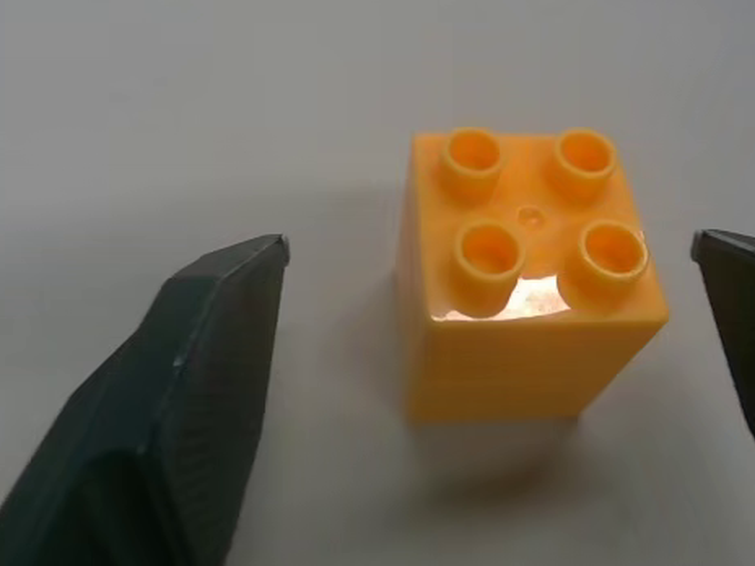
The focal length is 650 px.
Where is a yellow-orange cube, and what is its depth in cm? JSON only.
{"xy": [531, 295], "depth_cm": 8.4}
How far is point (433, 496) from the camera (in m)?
0.094
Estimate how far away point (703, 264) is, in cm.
9.5
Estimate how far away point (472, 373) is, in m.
0.091
